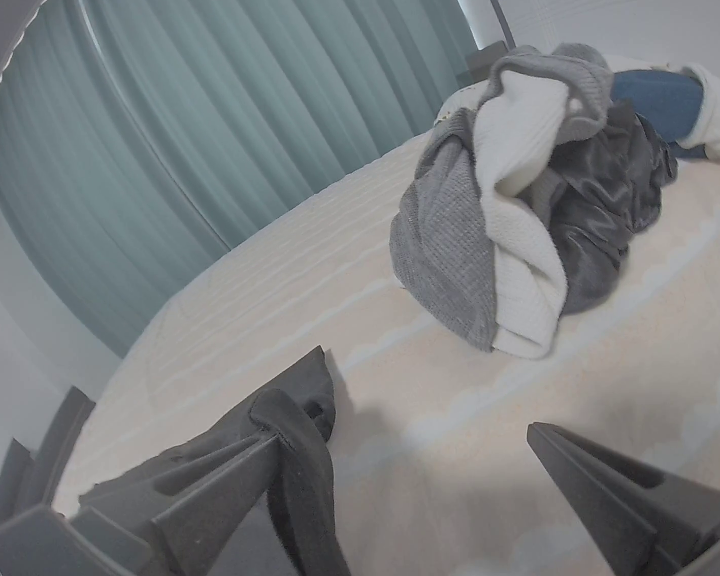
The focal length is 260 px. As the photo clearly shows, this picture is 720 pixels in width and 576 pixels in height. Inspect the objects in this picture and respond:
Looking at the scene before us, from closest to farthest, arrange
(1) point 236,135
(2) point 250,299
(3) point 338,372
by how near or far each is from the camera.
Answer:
(3) point 338,372 < (2) point 250,299 < (1) point 236,135

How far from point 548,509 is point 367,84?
150.2 cm

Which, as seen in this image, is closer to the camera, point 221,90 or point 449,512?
point 449,512

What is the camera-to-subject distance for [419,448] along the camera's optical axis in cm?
12.0

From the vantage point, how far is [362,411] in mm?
157

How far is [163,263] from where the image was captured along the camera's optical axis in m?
1.454

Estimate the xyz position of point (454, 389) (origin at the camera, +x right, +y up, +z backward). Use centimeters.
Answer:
(5.2, -5.7, -13.5)

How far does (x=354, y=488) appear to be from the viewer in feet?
0.396

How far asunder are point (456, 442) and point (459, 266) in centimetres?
9.2

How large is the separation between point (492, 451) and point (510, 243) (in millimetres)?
102

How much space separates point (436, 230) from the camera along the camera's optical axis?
0.494ft

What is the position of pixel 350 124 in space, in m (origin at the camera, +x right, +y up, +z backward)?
(-0.066, 0.808, -1.199)

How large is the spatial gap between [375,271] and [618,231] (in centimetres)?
21.9

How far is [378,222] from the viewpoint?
394 millimetres

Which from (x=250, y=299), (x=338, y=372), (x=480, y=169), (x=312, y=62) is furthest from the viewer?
(x=312, y=62)

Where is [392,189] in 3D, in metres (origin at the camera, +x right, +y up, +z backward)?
(0.060, 0.195, -0.502)

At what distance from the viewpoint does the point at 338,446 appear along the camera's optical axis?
0.146 meters

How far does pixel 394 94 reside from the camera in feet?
3.743

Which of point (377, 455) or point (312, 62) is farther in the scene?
point (312, 62)

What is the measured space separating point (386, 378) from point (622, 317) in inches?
5.92

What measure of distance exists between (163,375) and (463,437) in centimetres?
54.7

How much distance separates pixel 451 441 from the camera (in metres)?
0.114

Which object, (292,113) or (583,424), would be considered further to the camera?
(292,113)
